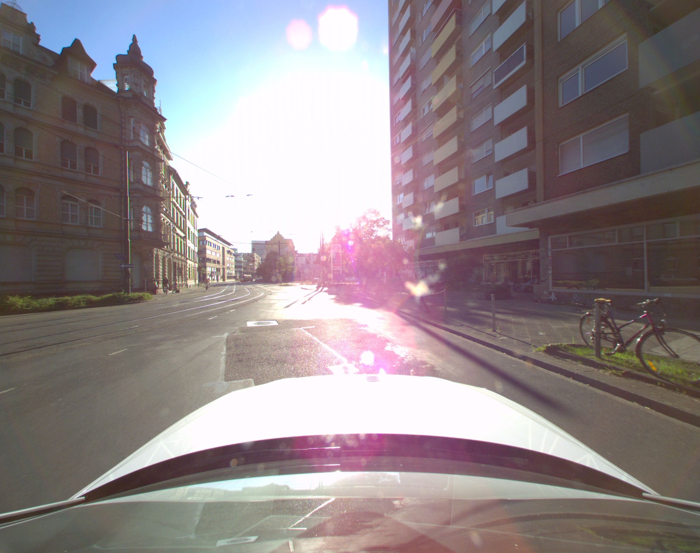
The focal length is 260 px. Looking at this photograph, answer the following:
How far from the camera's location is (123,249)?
2275 centimetres

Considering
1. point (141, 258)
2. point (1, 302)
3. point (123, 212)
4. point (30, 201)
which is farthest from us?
point (141, 258)

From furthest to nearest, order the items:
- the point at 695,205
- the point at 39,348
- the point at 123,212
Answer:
the point at 123,212
the point at 695,205
the point at 39,348

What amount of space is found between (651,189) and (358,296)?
16.0m

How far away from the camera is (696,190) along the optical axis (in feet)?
23.0

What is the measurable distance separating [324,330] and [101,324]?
8126mm

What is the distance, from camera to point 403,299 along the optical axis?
16589 mm

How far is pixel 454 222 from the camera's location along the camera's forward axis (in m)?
27.3

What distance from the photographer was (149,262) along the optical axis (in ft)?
82.8

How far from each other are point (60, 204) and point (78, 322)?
17.5 m

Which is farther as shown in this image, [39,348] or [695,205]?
[695,205]

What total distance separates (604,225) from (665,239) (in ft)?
5.58

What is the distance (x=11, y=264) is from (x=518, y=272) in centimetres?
3784

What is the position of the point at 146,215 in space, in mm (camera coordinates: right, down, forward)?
(-19252, -5425, 24199)

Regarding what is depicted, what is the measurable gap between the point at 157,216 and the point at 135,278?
6079mm

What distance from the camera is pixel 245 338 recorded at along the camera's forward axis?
6564 millimetres

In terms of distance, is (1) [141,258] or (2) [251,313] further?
(1) [141,258]

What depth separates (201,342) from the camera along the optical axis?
6285mm

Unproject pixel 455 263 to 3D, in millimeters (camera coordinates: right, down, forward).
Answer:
(6643, -744, 17225)

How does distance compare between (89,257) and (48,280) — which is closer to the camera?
(48,280)

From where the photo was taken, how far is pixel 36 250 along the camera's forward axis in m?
18.9

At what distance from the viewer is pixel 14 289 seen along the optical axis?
59.2 ft

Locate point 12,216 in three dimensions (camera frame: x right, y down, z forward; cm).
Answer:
(-2352, -399, 1798)
